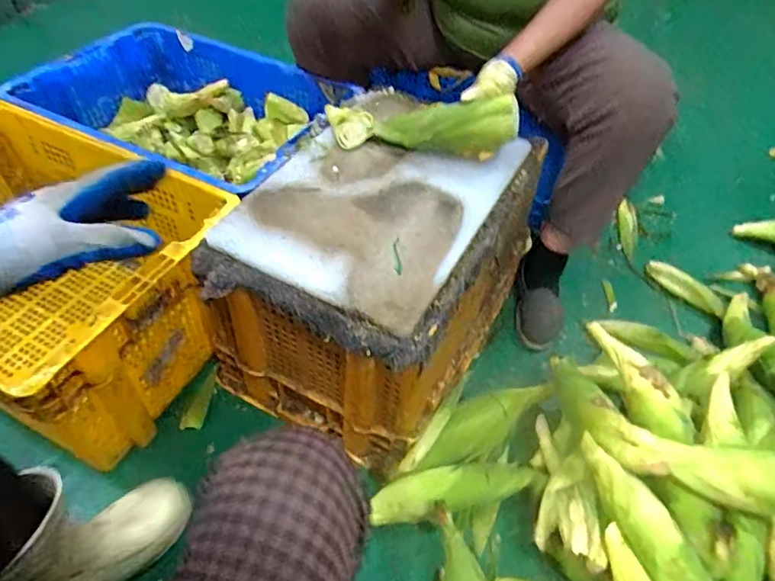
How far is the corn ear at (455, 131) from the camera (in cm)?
84.1
